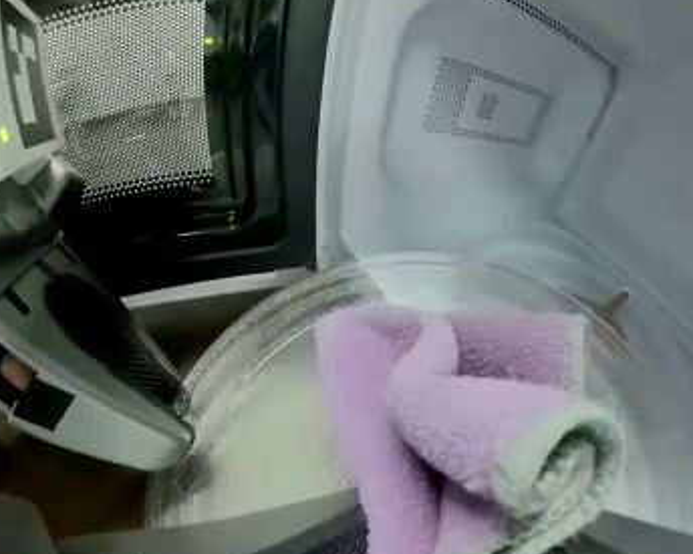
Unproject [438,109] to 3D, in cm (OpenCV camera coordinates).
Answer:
(5.9, -12.5, 21.2)

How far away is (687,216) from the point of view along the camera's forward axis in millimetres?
168

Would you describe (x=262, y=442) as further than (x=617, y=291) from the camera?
No

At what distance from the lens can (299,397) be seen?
159 mm

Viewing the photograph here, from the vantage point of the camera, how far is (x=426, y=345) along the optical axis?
9.3 centimetres

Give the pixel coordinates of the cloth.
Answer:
(454, 413)

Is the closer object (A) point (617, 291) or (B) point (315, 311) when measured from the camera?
(B) point (315, 311)

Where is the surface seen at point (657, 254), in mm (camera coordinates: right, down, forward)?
(293, -39, 200)

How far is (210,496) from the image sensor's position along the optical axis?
12.9 cm

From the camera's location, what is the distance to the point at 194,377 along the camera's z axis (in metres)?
0.16

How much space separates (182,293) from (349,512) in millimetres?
199

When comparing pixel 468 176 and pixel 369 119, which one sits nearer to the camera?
pixel 369 119

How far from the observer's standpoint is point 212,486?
5.19 inches

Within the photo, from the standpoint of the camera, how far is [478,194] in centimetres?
26.0

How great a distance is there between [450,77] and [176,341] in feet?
0.85

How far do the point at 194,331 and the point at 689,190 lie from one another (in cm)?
42.1

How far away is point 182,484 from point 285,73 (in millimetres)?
205

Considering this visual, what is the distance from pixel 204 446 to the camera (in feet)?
0.47
